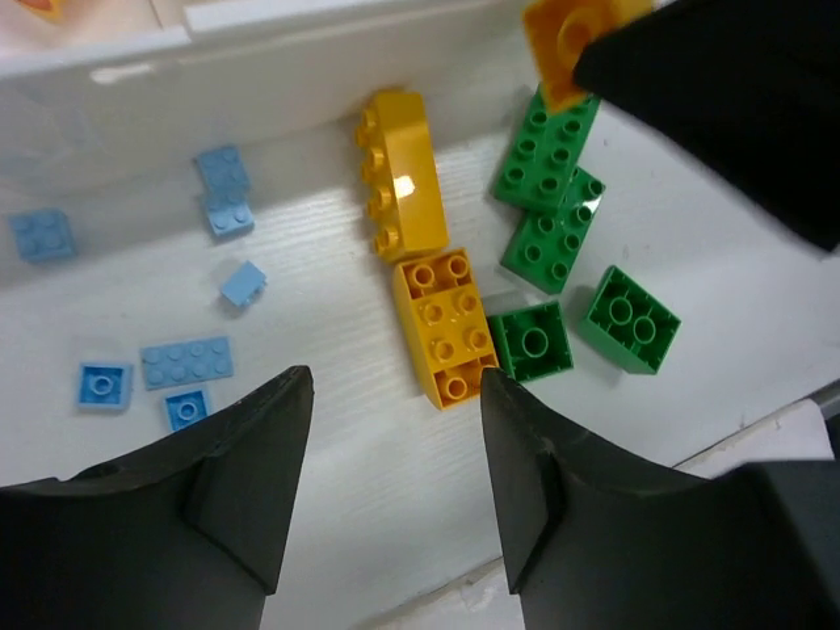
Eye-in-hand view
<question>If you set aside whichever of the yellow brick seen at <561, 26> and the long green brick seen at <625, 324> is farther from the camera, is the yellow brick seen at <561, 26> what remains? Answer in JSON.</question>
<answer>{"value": "yes"}</answer>
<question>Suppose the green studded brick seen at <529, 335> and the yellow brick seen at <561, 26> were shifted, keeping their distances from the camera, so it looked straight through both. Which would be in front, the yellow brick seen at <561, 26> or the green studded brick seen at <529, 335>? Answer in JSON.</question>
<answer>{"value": "the yellow brick"}</answer>
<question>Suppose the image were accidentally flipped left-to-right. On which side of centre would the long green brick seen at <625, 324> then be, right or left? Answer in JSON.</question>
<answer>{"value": "left"}</answer>
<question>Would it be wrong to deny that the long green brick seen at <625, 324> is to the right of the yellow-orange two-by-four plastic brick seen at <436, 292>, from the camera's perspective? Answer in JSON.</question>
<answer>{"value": "yes"}</answer>
